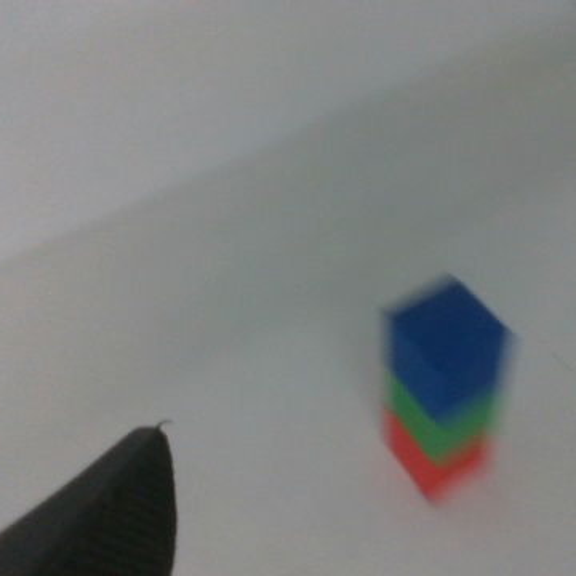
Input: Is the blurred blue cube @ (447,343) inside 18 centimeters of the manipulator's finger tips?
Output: no
